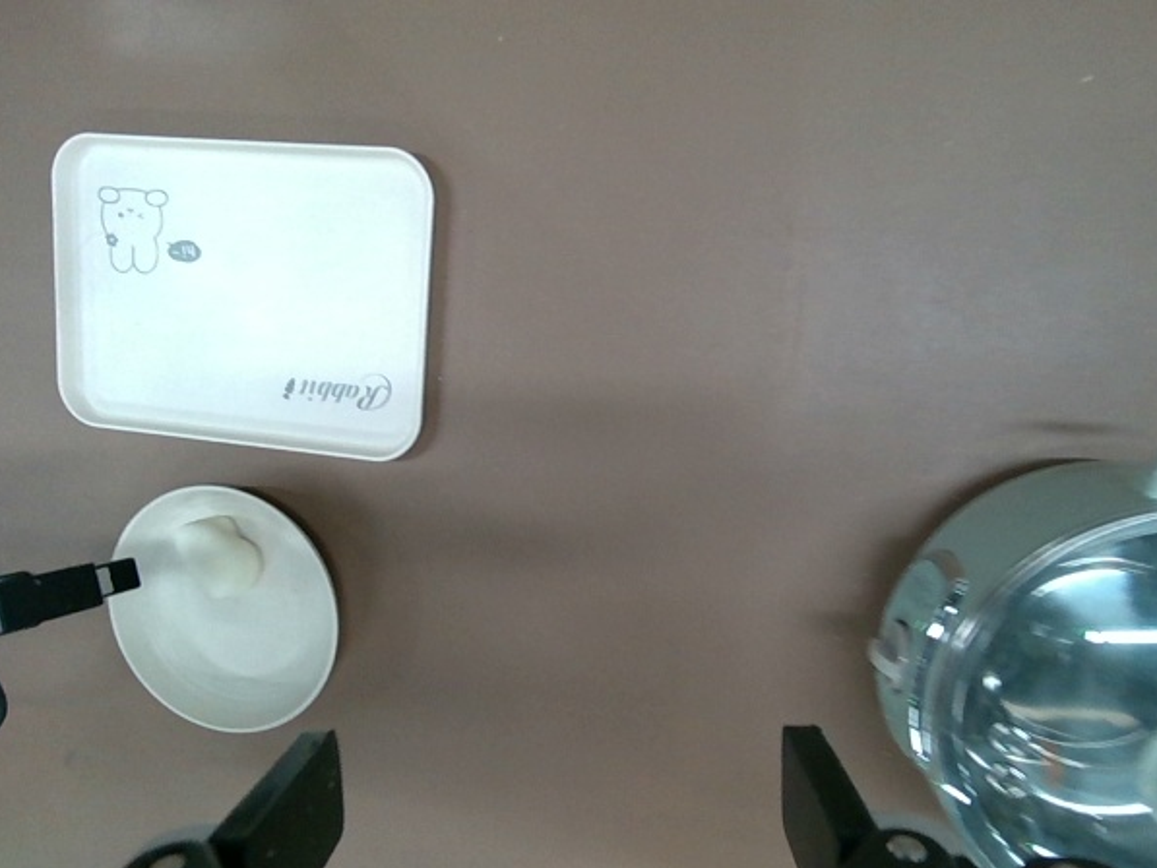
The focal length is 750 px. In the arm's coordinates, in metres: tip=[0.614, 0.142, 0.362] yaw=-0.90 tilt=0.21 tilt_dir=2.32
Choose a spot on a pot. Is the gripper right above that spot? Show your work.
Pot: pixel (1047, 653)
Where the gripper would land: (699, 485)
Gap right in the image: about 0.216 m
Gap up in the image: about -0.093 m
Image right, in the arm's axes = (cos(yaw), sin(yaw)) = (cos(-0.90), sin(-0.90)) = (0.622, -0.783)
Image up, in the arm's axes = (-sin(yaw), cos(yaw)) = (0.783, 0.622)
Move = gap right * image right + gap up * image up = 0.216 * (0.622, -0.783) + (-0.093) * (0.783, 0.622) = (0.062, -0.227) m
Goal = tip + move = (0.614, 0.142) + (0.062, -0.227) = (0.676, -0.085) m
Length of the move = sqrt(0.062^2 + (-0.227)^2) = 0.235 m
Lined up (within 0.02 m)? 0.235 >= 0.02, so no
